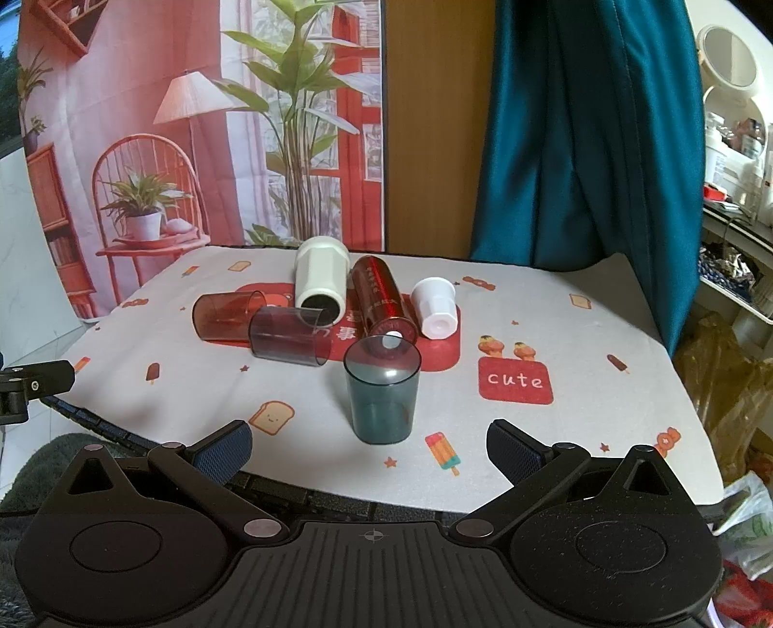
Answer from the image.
Tell me the width of the grey-green translucent cup at [382, 367] in the real world. I need it in inches. Answer in JSON. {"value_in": 2.4}
Jaw opening for the small white cup at [433, 297]? I need it in inches. Answer in JSON. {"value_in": 2.1}
Camera-to-red translucent cup at [223, 315] range? I need it in inches. Answer in JSON. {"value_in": 17.9}
The grey-green translucent cup at [382, 367] vs the small white cup at [433, 297]: which is larger in real life? Answer in JSON. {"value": "grey-green translucent cup"}
How far is the small white cup at [433, 297] from me, looking through this camera? I need it in inches. Answer in JSON. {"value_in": 18.6}
